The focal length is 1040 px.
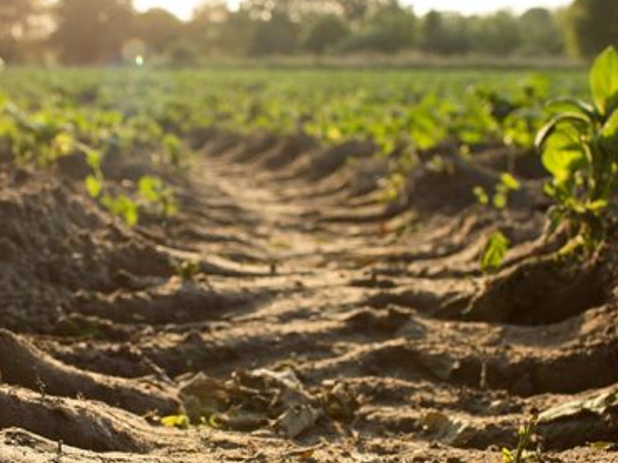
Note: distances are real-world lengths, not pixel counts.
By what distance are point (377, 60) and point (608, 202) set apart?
53962 millimetres

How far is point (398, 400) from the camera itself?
422cm

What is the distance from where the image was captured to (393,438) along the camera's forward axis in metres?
3.74

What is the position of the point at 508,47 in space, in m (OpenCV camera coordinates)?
(13.49, -12.55, 73.36)

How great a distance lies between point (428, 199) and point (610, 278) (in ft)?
15.4

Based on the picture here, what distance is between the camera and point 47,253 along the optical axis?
581 cm

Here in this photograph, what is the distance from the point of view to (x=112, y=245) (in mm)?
6573

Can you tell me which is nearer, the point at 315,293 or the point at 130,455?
the point at 130,455

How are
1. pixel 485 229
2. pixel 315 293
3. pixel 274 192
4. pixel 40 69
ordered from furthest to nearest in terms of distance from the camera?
pixel 40 69, pixel 274 192, pixel 485 229, pixel 315 293

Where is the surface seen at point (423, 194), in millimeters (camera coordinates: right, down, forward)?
(1051, -347, 9862)

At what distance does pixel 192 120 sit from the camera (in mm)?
22007

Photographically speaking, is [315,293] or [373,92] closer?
[315,293]

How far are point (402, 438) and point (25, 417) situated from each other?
1362 mm

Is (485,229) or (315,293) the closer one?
(315,293)

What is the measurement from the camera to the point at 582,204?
17.2ft

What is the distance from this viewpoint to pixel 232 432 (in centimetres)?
372

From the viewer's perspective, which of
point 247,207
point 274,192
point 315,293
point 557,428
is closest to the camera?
point 557,428

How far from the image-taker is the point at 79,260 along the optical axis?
5946 mm

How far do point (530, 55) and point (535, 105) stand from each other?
6179 centimetres

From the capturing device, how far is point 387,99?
2136 cm

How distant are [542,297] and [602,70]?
1119 millimetres

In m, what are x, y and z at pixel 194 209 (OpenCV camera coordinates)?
(-1.12, -0.22, 10.16)

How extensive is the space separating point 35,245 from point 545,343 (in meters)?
2.82
